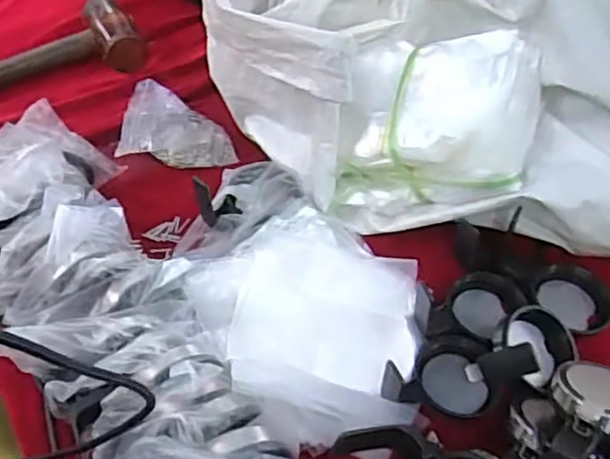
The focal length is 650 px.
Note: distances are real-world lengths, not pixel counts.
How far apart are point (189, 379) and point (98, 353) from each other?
0.248 feet

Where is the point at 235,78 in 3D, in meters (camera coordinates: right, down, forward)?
(-0.073, -0.157, 0.677)

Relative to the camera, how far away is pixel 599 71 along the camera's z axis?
630 millimetres

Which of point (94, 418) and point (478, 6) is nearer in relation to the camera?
point (94, 418)

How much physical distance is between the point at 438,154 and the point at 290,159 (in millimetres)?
177

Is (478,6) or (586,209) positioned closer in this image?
(586,209)

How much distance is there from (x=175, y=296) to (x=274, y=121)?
24.5cm

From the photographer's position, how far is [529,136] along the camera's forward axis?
2.026 feet

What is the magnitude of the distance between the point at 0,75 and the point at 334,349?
1.734 ft

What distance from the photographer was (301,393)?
0.459 m

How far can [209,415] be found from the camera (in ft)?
1.471

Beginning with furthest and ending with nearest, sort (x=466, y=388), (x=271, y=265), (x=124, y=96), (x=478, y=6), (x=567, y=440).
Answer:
(x=124, y=96), (x=478, y=6), (x=271, y=265), (x=466, y=388), (x=567, y=440)

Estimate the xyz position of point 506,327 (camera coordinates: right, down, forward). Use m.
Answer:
(0.171, 0.082, 0.550)

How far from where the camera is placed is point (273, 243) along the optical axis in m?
0.607

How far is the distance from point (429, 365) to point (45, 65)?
572 mm

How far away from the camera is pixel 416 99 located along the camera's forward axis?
0.628 metres

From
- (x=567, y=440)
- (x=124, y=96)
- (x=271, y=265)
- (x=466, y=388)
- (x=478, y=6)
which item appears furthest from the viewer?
(x=124, y=96)

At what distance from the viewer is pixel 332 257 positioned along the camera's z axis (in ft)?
1.930

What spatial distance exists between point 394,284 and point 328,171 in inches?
5.27

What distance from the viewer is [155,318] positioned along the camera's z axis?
509mm

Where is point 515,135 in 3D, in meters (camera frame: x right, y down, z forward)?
(0.197, -0.088, 0.608)

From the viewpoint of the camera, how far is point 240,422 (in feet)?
1.490

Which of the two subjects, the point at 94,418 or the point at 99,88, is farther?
the point at 99,88
